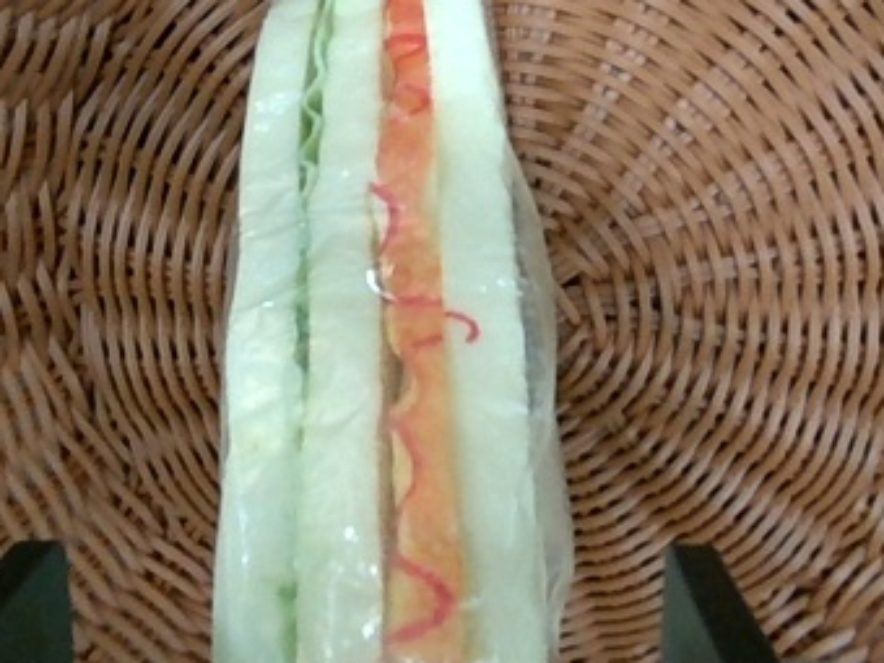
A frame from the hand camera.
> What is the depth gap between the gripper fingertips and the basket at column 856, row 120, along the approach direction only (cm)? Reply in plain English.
Looking down the gripper's axis, the fingertips are behind the basket at column 856, row 120 by 7.5cm.
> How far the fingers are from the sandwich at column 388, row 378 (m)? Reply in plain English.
The Euclidean distance from the gripper fingertips to the sandwich at column 388, row 378 is 0.030m.
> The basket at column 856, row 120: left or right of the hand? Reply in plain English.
In this image, the basket at column 856, row 120 sits on the gripper's right.
